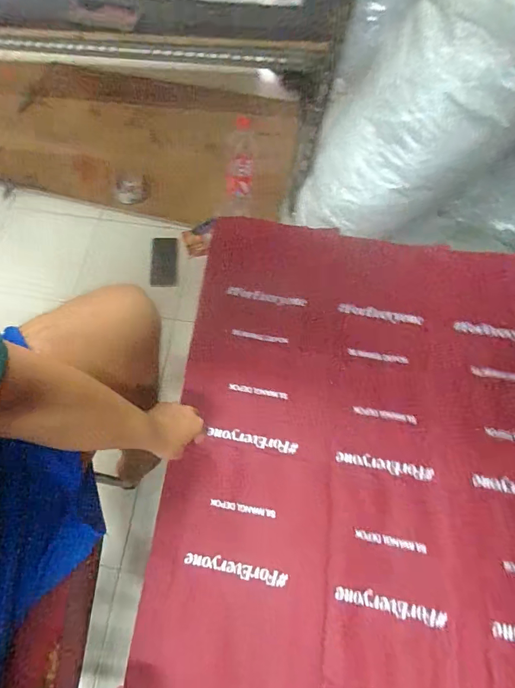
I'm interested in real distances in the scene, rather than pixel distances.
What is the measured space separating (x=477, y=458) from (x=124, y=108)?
1.407 m

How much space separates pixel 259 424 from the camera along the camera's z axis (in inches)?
27.42

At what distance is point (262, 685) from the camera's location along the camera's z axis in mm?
575

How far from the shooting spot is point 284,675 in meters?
0.581

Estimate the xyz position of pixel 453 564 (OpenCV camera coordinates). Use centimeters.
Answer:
(26.3, 31.3, 67.1)

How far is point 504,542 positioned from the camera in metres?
0.699

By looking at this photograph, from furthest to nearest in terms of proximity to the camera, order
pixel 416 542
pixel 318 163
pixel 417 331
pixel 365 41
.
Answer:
pixel 365 41, pixel 318 163, pixel 417 331, pixel 416 542

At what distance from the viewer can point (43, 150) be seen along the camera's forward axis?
1250 millimetres

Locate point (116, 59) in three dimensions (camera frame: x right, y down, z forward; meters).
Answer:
(-0.325, -0.639, 0.854)

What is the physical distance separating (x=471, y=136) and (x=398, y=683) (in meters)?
0.946

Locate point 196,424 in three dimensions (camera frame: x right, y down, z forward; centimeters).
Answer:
(-9.6, 11.3, 57.5)

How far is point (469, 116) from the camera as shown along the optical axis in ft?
2.962

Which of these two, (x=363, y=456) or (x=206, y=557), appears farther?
(x=363, y=456)

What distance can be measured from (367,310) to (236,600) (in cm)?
52.1

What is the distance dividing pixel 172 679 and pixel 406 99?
1141 mm

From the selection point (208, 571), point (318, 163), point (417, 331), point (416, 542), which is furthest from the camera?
point (318, 163)

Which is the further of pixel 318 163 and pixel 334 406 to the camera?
pixel 318 163

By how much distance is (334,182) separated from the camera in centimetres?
107.8

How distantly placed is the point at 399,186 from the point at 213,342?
61.1 centimetres

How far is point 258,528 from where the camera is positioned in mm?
638

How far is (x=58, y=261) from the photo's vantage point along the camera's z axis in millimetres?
1198

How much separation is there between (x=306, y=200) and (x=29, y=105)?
3.122 feet

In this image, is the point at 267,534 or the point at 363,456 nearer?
the point at 267,534
